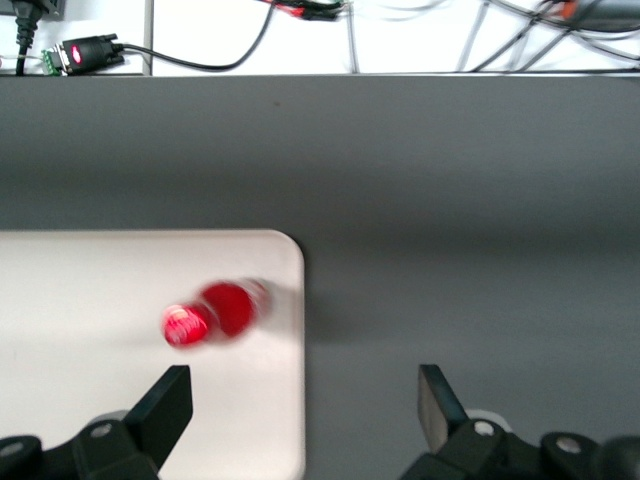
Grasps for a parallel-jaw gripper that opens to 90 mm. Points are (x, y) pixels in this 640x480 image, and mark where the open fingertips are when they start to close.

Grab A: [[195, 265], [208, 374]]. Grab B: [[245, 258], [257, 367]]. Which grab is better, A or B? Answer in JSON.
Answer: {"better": "A", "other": "misses"}

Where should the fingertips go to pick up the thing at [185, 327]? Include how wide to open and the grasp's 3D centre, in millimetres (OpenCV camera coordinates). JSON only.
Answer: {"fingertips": [[203, 361], [217, 280]], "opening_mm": 60, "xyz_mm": [-85, 60, 289]}

